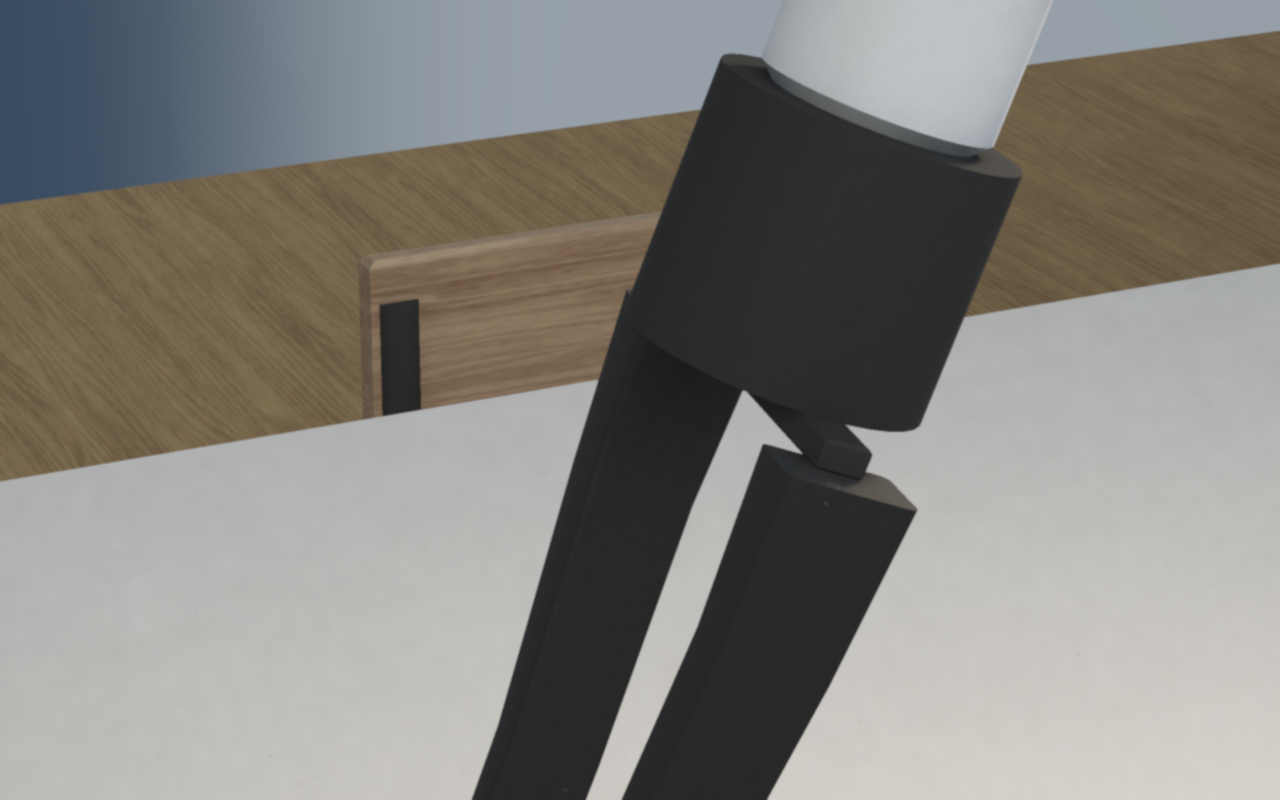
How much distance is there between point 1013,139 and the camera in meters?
5.24

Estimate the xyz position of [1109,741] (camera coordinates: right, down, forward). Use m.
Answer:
(0.211, 0.153, 1.460)

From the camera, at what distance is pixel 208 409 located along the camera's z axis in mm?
4167

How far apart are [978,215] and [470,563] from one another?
104.1cm

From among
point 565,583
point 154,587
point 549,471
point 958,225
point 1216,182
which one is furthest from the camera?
point 1216,182

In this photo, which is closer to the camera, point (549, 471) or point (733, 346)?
point (733, 346)

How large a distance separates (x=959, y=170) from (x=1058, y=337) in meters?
1.34

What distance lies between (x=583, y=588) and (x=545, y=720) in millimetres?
29

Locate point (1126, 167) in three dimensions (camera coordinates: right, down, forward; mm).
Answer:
(764, -365, 5106)

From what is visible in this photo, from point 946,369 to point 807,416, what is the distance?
50.44 inches

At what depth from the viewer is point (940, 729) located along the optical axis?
1.47 metres

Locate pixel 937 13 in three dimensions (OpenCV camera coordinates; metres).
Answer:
(0.054, -0.071, 0.594)

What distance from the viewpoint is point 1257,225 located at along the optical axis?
4853mm

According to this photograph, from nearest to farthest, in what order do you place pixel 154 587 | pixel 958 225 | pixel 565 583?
pixel 958 225
pixel 565 583
pixel 154 587

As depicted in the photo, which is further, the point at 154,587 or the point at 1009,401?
the point at 1009,401

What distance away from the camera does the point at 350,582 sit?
161.0 centimetres

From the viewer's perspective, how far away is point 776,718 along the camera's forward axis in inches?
23.80

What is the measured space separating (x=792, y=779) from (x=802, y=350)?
33.18 inches

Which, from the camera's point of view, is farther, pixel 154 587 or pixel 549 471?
pixel 549 471

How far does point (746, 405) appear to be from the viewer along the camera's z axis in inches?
71.86

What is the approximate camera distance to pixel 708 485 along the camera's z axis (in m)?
1.72

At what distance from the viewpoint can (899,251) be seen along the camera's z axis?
23.62 inches

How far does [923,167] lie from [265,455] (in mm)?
1190
